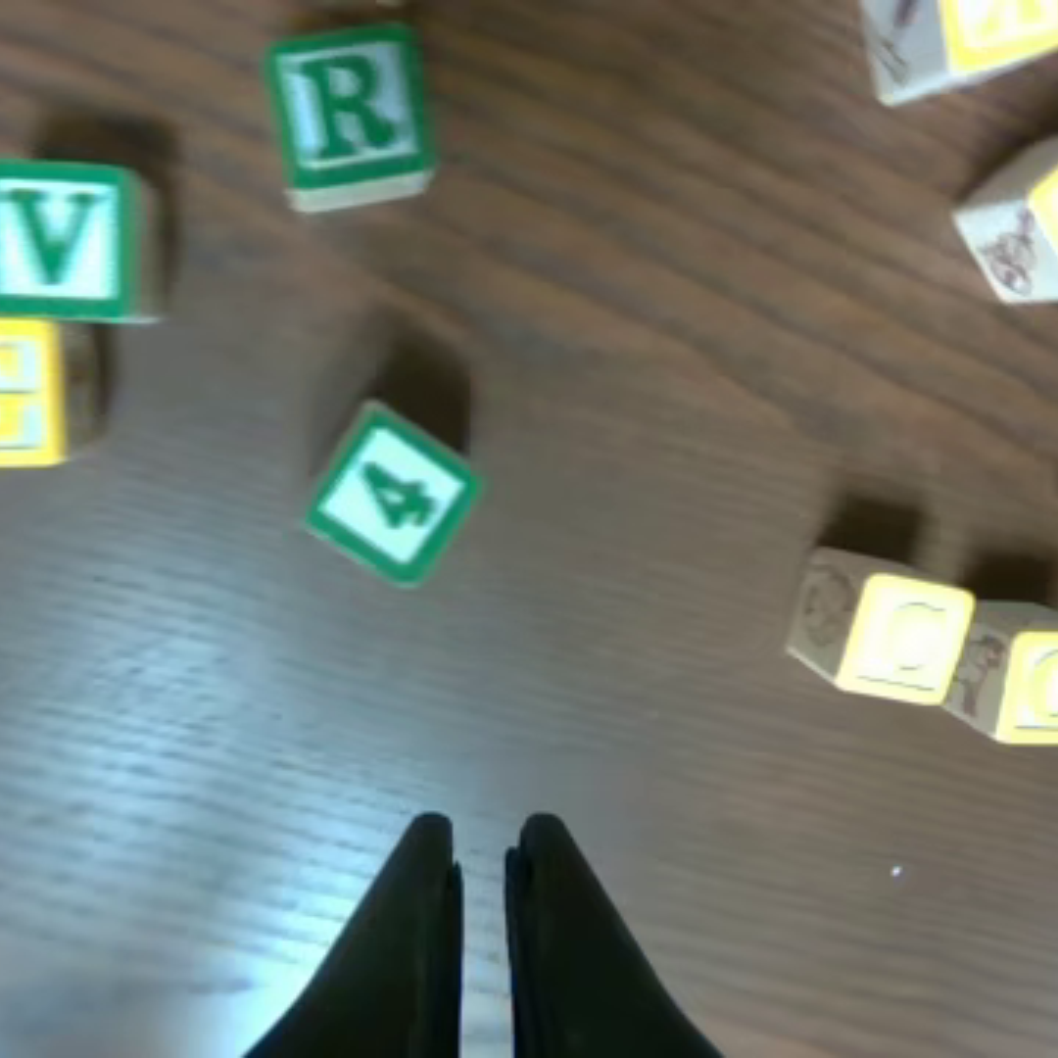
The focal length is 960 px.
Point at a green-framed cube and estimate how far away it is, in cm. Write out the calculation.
Pixel: (395, 495)
Edge pixels: (334, 460), (454, 534)
Span in pixels = √((454 - 334)² + (534 - 460)²) = 141 px
Real span ≈ 3.1 cm
Depth = focal length × real span / span in pixels = 960 × 3.1 / 141 = 21.1 cm
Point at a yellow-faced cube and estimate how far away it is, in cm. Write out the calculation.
Pixel: (877, 630)
Edge pixels: (860, 691), (896, 564)
Span in pixels = √((896 - 860)² + (691 - 564)²) = 132 px
Real span ≈ 3.2 cm
Depth = focal length × real span / span in pixels = 960 × 3.2 / 132 = 23.3 cm
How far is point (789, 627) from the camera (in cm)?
26.2
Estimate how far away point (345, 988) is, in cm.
6.1
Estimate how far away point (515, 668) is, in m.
0.25
